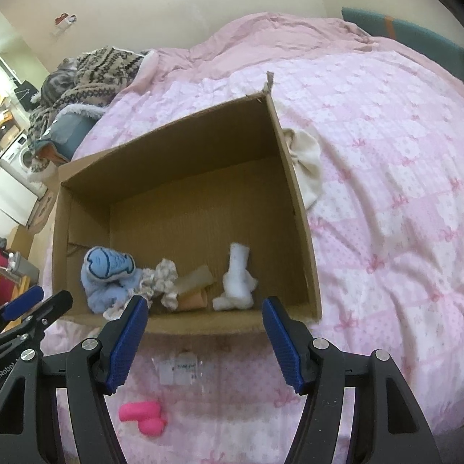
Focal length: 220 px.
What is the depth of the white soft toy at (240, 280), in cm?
22.0
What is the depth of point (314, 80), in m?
0.410
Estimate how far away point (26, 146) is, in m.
1.982
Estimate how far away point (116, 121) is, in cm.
57.3
